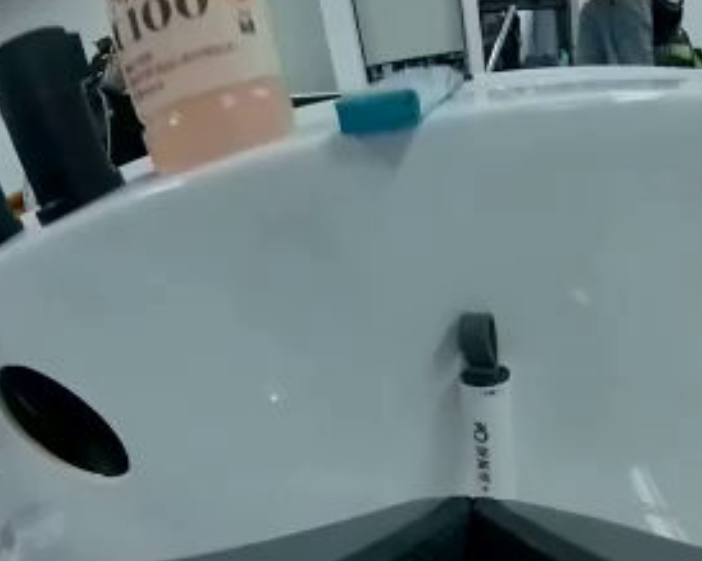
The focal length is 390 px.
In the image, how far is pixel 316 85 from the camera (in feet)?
9.478

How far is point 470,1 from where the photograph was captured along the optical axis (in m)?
2.349

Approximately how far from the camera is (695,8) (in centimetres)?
168.3

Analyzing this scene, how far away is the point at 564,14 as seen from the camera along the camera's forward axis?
2.272 m

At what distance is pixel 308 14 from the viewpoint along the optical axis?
263.8 cm

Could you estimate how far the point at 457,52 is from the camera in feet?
8.599

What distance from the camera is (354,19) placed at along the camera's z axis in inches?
104.78
